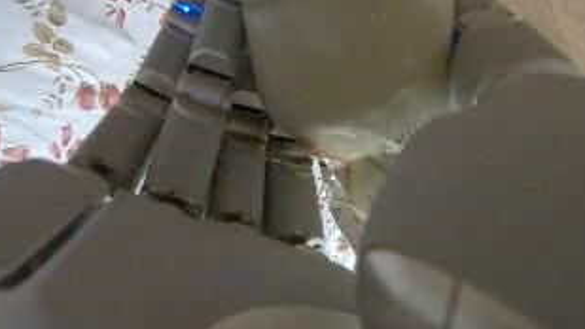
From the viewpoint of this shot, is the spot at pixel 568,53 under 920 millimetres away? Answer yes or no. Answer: yes
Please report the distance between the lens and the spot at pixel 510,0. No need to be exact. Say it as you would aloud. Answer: four hundred ten millimetres
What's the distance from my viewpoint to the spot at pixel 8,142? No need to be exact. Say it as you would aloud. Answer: four hundred thirty-four millimetres
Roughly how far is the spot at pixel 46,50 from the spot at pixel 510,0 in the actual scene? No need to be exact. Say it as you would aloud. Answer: four hundred sixty-nine millimetres
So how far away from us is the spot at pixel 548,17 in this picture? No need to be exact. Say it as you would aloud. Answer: four hundred eight millimetres
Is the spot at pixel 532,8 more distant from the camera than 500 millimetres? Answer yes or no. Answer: no
